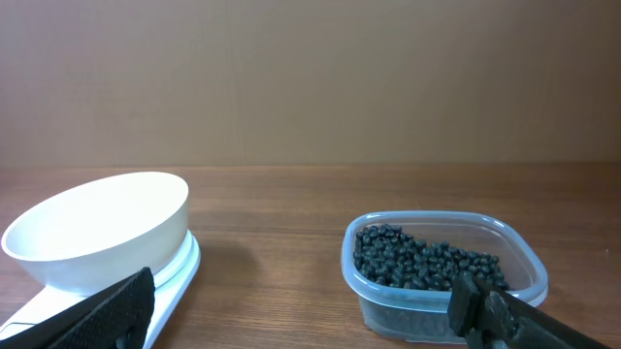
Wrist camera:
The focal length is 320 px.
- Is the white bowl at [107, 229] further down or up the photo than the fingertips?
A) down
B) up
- B
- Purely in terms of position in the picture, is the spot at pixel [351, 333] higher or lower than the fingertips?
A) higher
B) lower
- B
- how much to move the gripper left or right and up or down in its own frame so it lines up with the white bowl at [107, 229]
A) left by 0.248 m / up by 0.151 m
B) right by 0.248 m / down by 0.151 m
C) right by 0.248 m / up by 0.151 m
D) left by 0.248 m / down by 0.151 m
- D
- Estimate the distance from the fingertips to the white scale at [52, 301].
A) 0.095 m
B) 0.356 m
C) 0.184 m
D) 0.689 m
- B
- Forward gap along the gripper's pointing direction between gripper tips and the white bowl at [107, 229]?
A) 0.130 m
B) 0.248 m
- B
